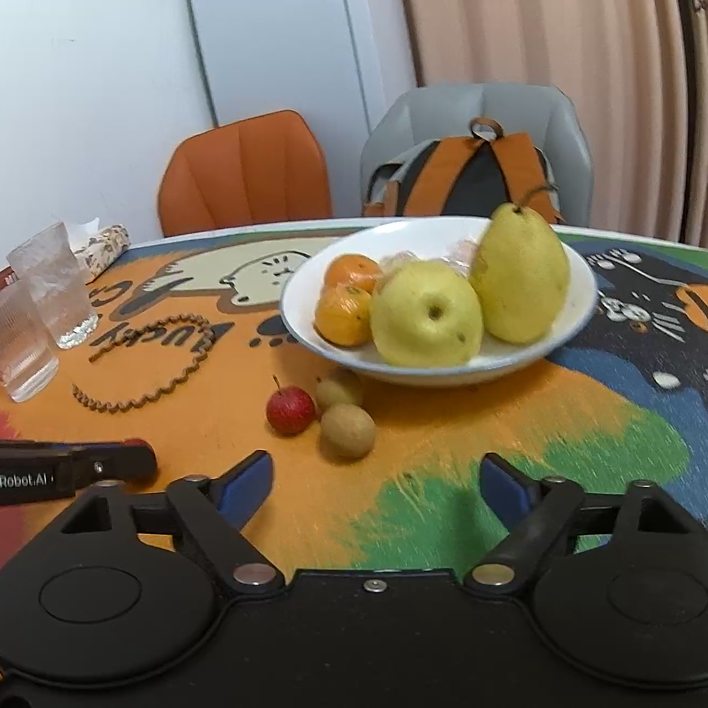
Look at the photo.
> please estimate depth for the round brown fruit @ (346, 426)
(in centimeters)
19.1 cm from the camera.
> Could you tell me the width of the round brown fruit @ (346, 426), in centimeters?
roughly 2.9 cm
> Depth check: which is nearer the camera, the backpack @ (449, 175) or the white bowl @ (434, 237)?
Closer: the white bowl
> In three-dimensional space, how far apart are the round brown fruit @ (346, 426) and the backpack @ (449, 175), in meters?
Close to 0.597 m.
